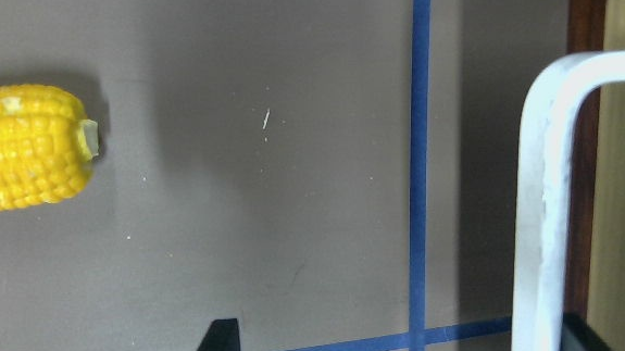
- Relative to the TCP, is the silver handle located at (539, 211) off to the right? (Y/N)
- Y
